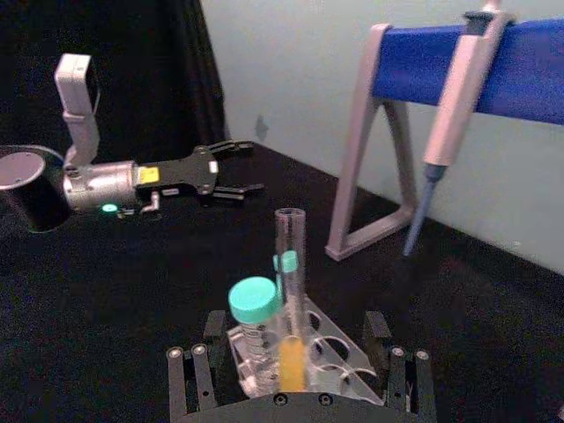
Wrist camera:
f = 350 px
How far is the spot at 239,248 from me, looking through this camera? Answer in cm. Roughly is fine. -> 51 cm.
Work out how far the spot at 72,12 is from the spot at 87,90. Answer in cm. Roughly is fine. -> 67 cm.
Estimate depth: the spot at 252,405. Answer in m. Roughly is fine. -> 0.10 m.
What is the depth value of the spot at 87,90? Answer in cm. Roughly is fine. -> 31 cm.
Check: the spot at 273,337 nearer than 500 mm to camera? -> Yep.
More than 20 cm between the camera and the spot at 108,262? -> Yep.
